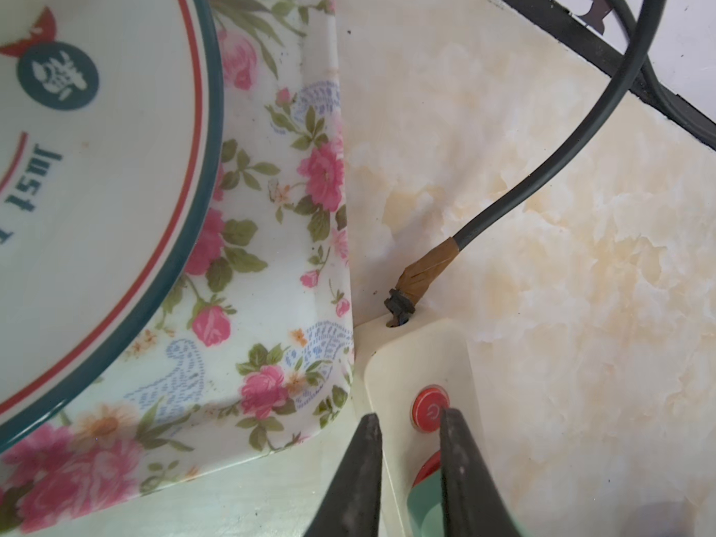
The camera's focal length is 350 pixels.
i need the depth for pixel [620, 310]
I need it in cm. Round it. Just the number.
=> 22
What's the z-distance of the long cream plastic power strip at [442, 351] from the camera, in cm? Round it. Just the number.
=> 14
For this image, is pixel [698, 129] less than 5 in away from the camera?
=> no
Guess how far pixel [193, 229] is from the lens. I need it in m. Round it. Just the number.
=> 0.11
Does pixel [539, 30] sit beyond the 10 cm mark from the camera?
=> yes
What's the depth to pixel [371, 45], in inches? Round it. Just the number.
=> 6
